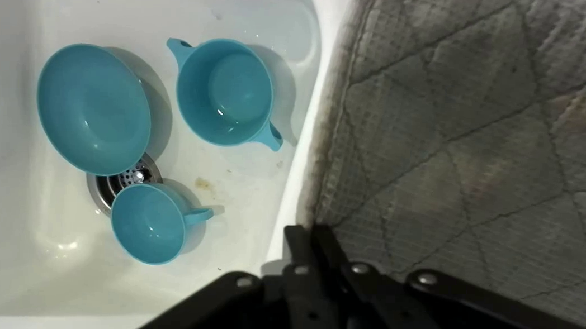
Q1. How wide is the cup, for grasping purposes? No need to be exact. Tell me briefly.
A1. The cup measures 98 mm across.

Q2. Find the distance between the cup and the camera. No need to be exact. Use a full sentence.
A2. Looking through the camera, the cup is about 507 mm away.

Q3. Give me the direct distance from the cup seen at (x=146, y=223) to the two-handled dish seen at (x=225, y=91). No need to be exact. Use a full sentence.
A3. The distance of the cup from the two-handled dish is about 191 mm.

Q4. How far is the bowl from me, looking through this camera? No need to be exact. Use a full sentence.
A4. Along the camera's viewing axis, the bowl is 480 mm out.

